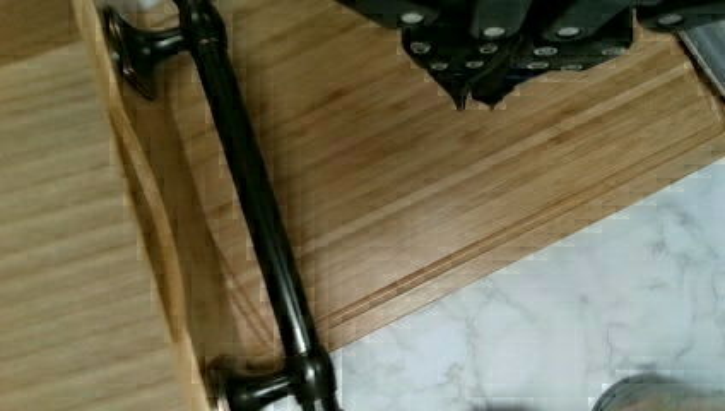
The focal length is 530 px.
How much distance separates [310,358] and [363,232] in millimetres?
106

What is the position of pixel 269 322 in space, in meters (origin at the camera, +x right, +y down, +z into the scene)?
(-0.072, 0.088, 0.378)

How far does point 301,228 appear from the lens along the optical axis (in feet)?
1.26

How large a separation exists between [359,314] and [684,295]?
24.0 centimetres

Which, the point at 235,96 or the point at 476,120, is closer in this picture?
the point at 235,96

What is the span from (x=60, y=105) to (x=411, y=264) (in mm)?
285

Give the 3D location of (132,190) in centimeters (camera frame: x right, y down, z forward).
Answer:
(-13.5, -0.5, 30.0)

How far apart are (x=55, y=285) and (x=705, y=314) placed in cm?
47.5

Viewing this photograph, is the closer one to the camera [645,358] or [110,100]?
[110,100]

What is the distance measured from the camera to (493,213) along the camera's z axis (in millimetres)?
385

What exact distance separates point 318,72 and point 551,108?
17.5 centimetres

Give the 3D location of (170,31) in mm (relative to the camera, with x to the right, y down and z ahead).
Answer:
(-128, -107, 338)

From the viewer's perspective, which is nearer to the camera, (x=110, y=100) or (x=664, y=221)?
(x=110, y=100)

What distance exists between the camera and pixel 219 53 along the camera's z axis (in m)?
0.33

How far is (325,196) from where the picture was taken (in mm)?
387

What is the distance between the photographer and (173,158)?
361 millimetres

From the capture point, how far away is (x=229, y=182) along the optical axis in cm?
38.8

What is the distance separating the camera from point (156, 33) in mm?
338

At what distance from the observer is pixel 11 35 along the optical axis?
14.24 inches

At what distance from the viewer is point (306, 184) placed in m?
0.39
